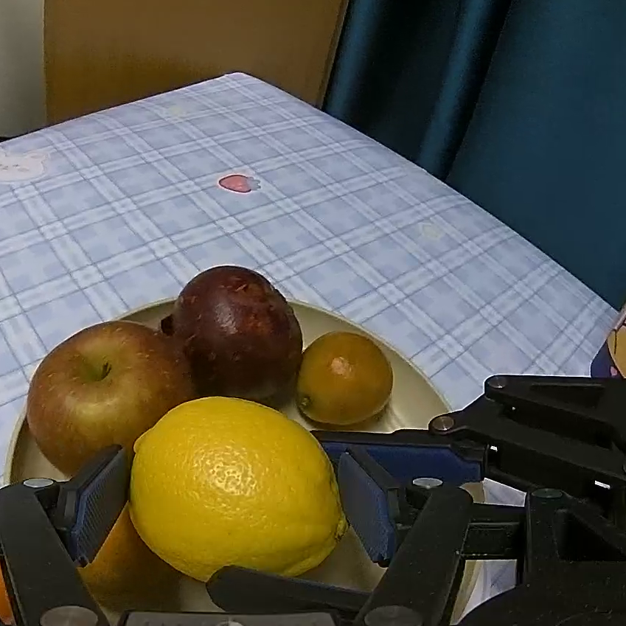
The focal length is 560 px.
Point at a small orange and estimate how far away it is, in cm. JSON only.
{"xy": [345, 377], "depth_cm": 23.1}
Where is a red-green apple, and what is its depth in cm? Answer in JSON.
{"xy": [104, 392], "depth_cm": 18.2}
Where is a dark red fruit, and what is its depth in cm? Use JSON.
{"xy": [238, 332], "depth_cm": 21.7}
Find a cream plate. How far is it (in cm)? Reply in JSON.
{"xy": [418, 377], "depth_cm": 25.2}
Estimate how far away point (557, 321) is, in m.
0.345
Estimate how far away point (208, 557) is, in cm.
12.7
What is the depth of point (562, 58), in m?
0.362
